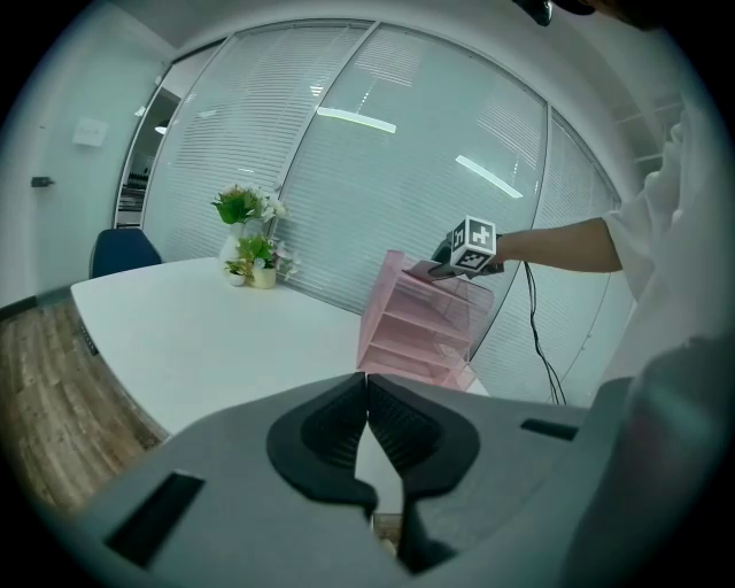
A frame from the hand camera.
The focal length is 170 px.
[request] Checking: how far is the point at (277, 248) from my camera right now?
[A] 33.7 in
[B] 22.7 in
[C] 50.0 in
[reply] B
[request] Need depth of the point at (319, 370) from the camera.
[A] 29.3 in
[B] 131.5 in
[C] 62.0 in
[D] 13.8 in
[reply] D
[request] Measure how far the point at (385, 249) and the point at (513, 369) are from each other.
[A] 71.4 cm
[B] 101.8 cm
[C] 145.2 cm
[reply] B
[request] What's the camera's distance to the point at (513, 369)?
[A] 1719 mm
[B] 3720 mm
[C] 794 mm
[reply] C
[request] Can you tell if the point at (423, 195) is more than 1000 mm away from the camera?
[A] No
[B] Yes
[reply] A
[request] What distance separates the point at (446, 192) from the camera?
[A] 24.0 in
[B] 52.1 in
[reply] A
